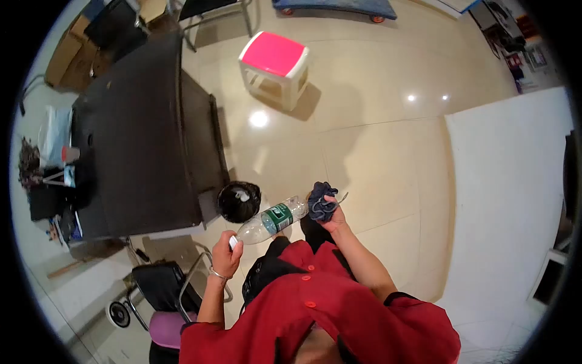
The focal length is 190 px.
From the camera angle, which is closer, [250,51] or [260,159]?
[250,51]

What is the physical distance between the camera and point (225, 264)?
13.93 inches

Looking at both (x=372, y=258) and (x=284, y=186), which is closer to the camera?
(x=372, y=258)

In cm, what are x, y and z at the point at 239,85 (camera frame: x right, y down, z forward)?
(-38.8, -65.4, 117.0)

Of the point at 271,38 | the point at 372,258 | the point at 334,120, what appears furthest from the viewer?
the point at 334,120

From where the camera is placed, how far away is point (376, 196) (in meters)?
1.291

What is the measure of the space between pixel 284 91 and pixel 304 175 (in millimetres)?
592

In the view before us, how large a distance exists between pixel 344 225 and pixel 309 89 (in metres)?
1.035

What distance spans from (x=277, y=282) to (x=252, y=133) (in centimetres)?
107.4

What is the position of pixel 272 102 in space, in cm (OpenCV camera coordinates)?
(-14.6, -51.0, 120.2)

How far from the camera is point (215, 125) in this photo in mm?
1167

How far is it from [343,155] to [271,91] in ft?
2.197

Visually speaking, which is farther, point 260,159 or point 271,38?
point 260,159

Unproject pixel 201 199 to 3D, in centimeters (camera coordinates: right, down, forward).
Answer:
(-51.7, 12.3, 94.7)

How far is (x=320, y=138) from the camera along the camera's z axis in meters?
1.286

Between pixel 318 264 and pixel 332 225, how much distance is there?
0.417 feet

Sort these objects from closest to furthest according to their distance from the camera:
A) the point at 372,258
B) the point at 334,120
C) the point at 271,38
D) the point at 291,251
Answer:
the point at 372,258, the point at 291,251, the point at 271,38, the point at 334,120

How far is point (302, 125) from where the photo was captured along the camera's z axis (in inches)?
49.77

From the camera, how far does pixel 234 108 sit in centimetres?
121.4

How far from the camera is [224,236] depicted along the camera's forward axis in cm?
36.9

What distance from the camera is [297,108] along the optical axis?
1232mm

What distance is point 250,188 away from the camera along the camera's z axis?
1.075m

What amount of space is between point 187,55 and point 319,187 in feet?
5.386
